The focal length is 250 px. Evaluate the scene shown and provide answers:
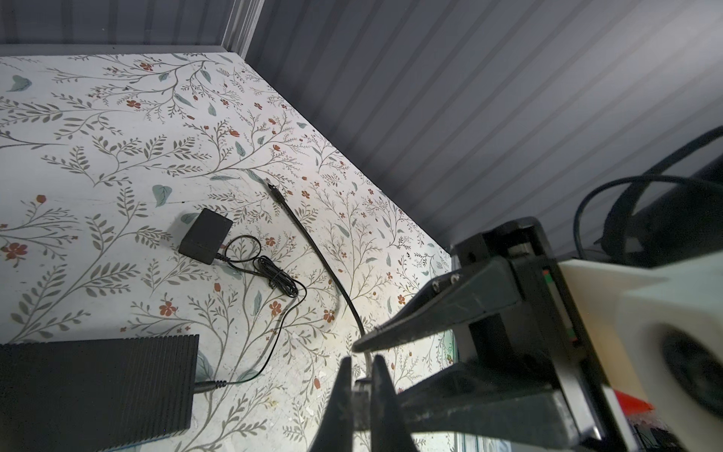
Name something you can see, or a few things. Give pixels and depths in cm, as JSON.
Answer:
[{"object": "switch", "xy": [93, 391], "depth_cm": 17.1}, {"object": "thin lead", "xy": [274, 274], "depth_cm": 31.9}, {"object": "small black adapter", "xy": [205, 234], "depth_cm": 27.8}]

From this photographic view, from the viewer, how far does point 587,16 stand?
1.419ft

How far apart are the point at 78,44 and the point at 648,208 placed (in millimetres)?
635

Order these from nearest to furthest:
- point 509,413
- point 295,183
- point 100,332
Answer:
point 509,413 < point 100,332 < point 295,183

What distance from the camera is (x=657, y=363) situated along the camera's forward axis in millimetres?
63

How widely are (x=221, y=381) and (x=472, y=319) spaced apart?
226 mm

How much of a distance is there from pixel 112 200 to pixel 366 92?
1.632ft

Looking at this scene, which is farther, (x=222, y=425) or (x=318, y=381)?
(x=318, y=381)

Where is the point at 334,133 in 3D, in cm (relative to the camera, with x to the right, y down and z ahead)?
(-7.1, -22.2, 65.7)

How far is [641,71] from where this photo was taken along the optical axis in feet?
1.469

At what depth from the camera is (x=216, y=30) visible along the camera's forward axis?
1.801 feet

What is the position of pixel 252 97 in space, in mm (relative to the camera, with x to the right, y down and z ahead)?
(-223, -244, 519)

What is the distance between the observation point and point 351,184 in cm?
57.6

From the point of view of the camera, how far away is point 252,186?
1.284 ft

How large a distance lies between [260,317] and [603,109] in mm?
686

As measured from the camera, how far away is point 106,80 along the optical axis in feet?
1.095

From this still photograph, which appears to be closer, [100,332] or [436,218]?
[100,332]

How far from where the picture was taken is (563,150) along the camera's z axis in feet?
1.766
